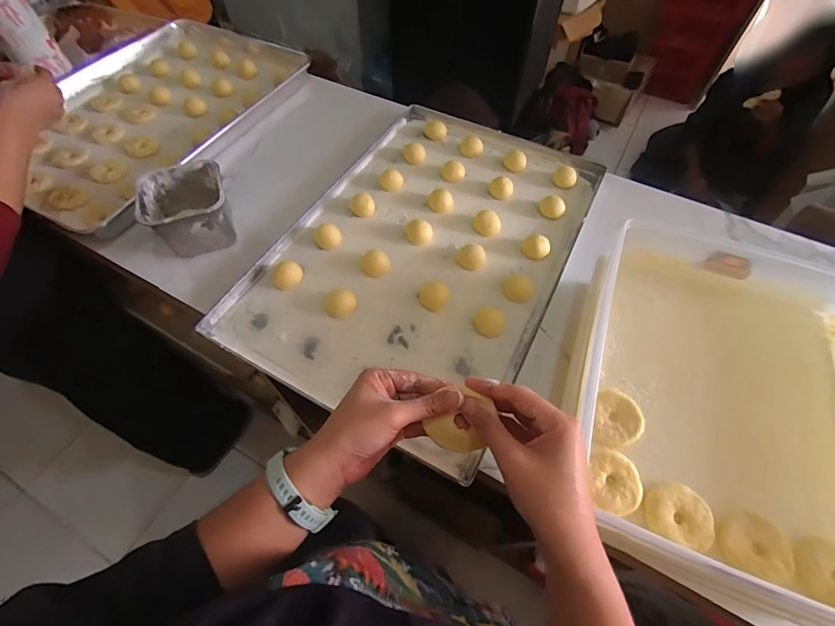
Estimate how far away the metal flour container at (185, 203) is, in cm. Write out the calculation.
Edges: (136, 220), (226, 198)
Real size ≈ 14.1 cm
Size in the image = √((226 − 136)² + (220 − 198)²) = 93 px
Focal length ≈ 390 px
Distance = focal length × real size ÷ size in the image = 390 × 14.1 ÷ 93 = 59.1 cm
